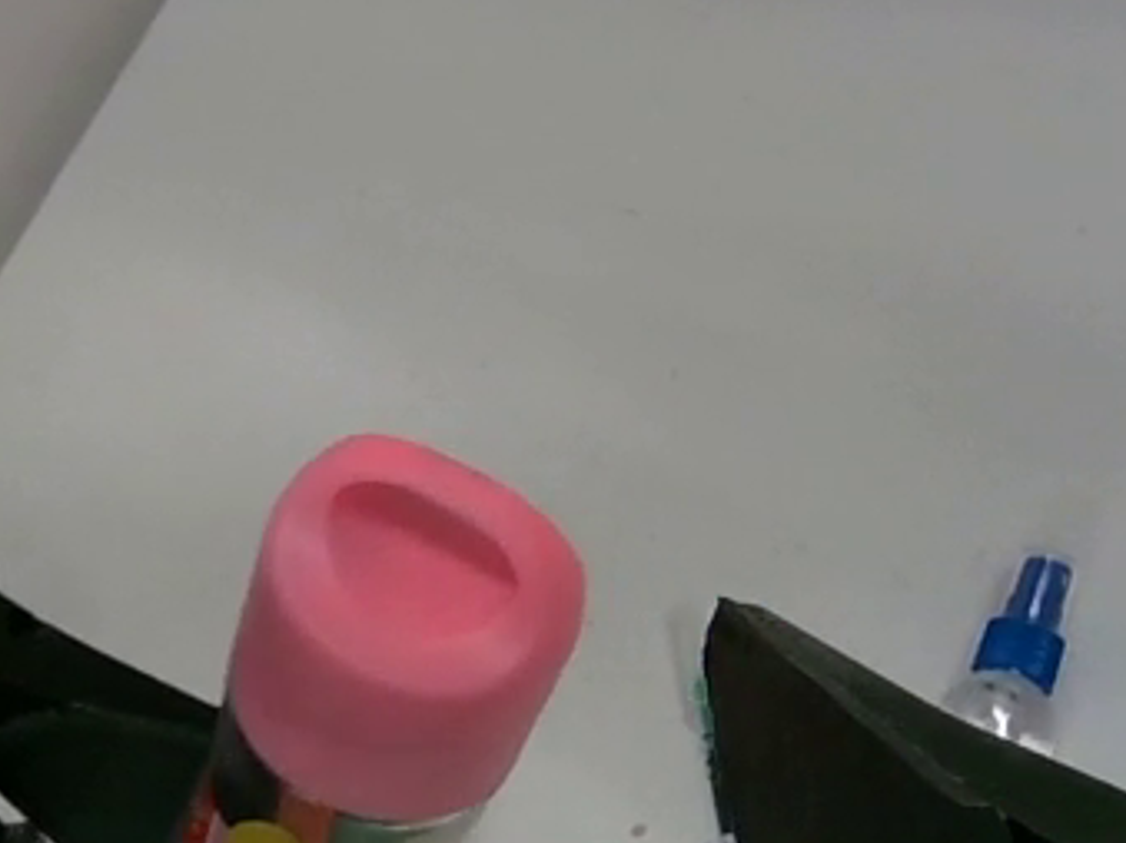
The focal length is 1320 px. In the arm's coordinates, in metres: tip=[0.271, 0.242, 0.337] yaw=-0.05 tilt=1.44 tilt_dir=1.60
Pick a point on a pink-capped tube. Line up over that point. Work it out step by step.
Pink-capped tube: at (416, 595)
Where the gripper would land: (386, 674)
Error right in the image ≈ 0.002 m
Error up in the image ≈ 0.011 m
Image right, in the arm's axes = (cos(yaw), sin(yaw)) = (cos(-0.05), sin(-0.05)) = (0.999, -0.050)
Image up, in the arm's axes = (-sin(yaw), cos(yaw)) = (0.050, 0.999)
Move = error right × image right + error up × image up = 0.002 × (0.999, -0.050) + 0.011 × (0.050, 0.999) = (0.003, 0.011) m
Goal = tip + move = (0.271, 0.242) + (0.003, 0.011) = (0.274, 0.253) m
Length of the move = √(0.003² + 0.011²) = 0.011 m
Already lined up (within 0.02 m)? 0.011 < 0.02, so yes
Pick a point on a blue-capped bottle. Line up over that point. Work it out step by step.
Blue-capped bottle: at (1008, 691)
Where the gripper would land: (386, 674)
Error right in the image ≈ 0.039 m
Error up in the image ≈ 0.079 m
Image right, in the arm's axes = (cos(yaw), sin(yaw)) = (cos(-0.05), sin(-0.05)) = (0.999, -0.050)
Image up, in the arm's axes = (-sin(yaw), cos(yaw)) = (0.050, 0.999)
Move = error right × image right + error up × image up = 0.039 × (0.999, -0.050) + 0.079 × (0.050, 0.999) = (0.043, 0.077) m
Goal = tip + move = (0.271, 0.242) + (0.043, 0.077) = (0.314, 0.319) m
Length of the move = √(0.043² + 0.077²) = 0.088 m
Already lined up (within 0.02 m)? 0.088 ≥ 0.02, so no
